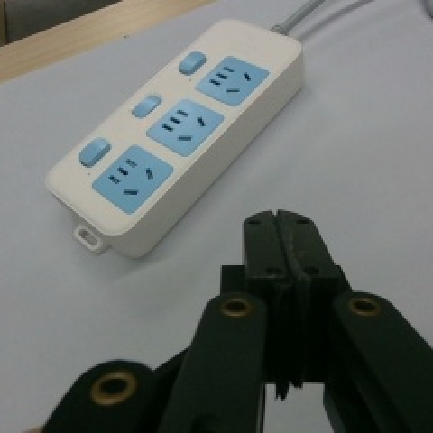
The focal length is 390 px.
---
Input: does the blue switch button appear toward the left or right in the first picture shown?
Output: left
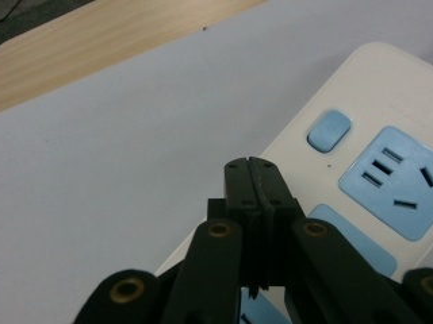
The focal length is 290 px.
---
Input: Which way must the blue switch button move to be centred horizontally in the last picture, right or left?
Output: left
